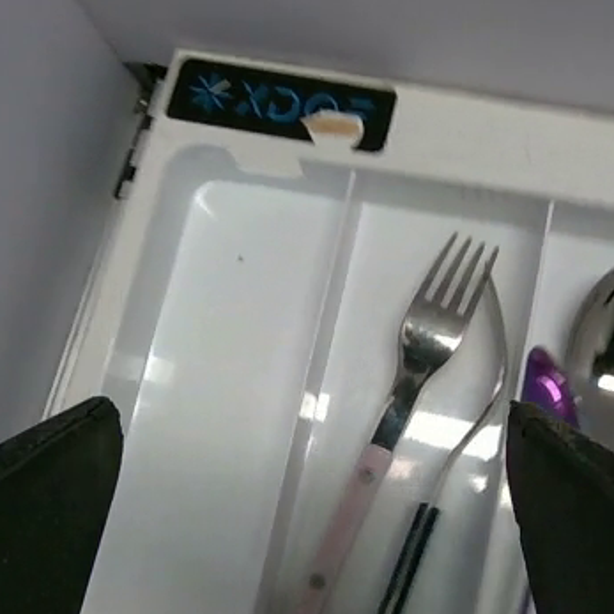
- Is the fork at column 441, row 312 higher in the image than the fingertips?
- Yes.
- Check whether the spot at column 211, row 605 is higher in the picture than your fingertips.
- No.
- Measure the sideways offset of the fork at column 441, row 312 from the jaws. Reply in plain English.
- Around 48 millimetres to the right.
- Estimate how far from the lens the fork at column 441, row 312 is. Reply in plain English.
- 282 millimetres or so.
